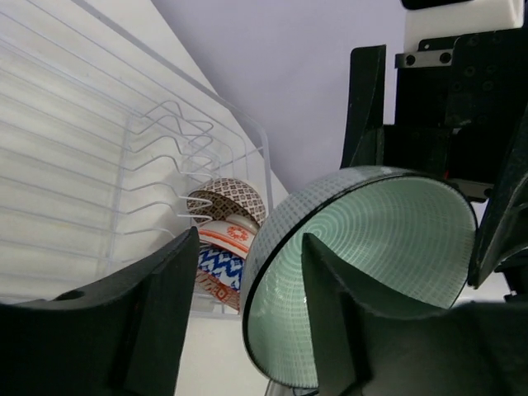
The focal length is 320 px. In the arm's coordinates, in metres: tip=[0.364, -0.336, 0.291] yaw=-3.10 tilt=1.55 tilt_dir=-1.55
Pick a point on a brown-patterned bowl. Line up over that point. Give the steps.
Brown-patterned bowl: at (232, 195)
Where the gripper would land: (249, 238)
Gap right in the picture ~ 0.112 m (measured in the arm's xy plane; from this camera angle, the point appears left of the landing spot)
Gap up in the picture ~ 0.169 m
Picture right, in the arm's axes = (cos(yaw), sin(yaw)) = (cos(-3.10), sin(-3.10)) = (-0.999, -0.042)
Picture up, in the arm's axes = (-sin(yaw), cos(yaw)) = (0.042, -0.999)
Move = gap right * picture right + gap up * picture up = 0.112 * (-0.999, -0.042) + 0.169 * (0.042, -0.999) = (-0.105, -0.174) m
Goal = tip + move = (0.364, -0.336) + (-0.105, -0.174) = (0.259, -0.510) m
Distance to move = sqrt((-0.105)**2 + (-0.174)**2) = 0.203 m
Already lined up (within 0.02 m)? 0.203 >= 0.02, so no
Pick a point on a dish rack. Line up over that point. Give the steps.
Dish rack: at (110, 134)
Where the gripper would land: (249, 238)
Gap right in the picture ~ -0.017 m
Gap up in the picture ~ 0.260 m
Picture right, in the arm's axes = (cos(yaw), sin(yaw)) = (cos(-3.10), sin(-3.10)) = (-0.999, -0.042)
Picture up, in the arm's axes = (-sin(yaw), cos(yaw)) = (0.042, -0.999)
Move = gap right * picture right + gap up * picture up = -0.017 * (-0.999, -0.042) + 0.260 * (0.042, -0.999) = (0.028, -0.259) m
Goal = tip + move = (0.364, -0.336) + (0.028, -0.259) = (0.392, -0.595) m
Distance to move = sqrt(0.028**2 + (-0.259)**2) = 0.261 m
Already lined up (within 0.02 m)? 0.261 >= 0.02, so no
